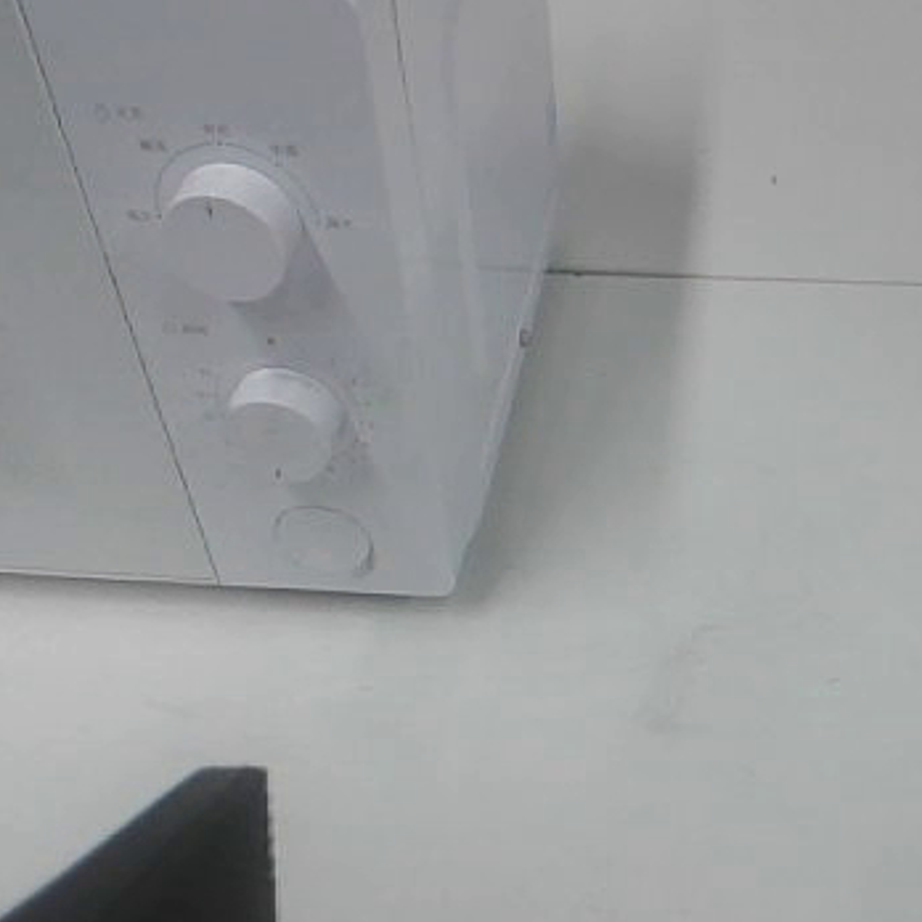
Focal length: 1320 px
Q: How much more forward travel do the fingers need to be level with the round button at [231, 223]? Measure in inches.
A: Something like 11.1 in.
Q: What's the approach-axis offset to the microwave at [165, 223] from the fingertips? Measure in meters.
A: About 0.285 m along the axis.
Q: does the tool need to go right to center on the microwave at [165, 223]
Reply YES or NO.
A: NO.
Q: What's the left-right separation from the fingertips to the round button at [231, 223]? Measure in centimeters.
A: Something like 10.6 cm to the left.
